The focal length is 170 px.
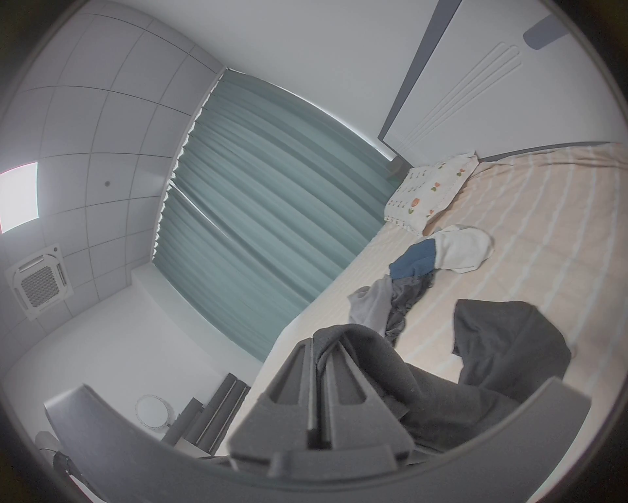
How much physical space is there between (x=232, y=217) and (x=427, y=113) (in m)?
1.956

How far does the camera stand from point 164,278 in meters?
2.436

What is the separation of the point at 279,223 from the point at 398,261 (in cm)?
142.1

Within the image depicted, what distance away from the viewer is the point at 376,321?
1.397 ft

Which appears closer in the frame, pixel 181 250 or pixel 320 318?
pixel 320 318

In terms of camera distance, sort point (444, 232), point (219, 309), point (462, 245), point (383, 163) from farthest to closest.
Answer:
point (219, 309), point (383, 163), point (444, 232), point (462, 245)

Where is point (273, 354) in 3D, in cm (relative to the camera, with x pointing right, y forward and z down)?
(-36.2, 136.8, 92.2)

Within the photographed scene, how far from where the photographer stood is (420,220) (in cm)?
61.8

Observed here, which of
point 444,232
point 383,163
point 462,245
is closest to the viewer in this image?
point 462,245

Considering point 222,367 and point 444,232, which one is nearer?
point 444,232

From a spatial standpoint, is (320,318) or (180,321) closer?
(320,318)

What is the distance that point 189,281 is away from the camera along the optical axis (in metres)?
2.321

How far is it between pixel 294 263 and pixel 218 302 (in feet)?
4.767

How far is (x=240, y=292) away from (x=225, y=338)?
1109 mm

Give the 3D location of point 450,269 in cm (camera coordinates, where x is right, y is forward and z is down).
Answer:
(38.4, 39.5, 5.0)

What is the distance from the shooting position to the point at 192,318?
2335 mm

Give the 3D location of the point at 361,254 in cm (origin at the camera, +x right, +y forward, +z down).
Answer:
(37.0, 128.2, 2.2)

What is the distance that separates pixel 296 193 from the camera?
1.617 m

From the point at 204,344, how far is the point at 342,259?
8.157ft

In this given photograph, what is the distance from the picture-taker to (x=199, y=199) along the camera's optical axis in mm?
1856

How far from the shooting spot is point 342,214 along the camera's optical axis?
1.602 m

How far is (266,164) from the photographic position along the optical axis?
1.585 m

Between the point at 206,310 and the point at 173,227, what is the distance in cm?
140.7
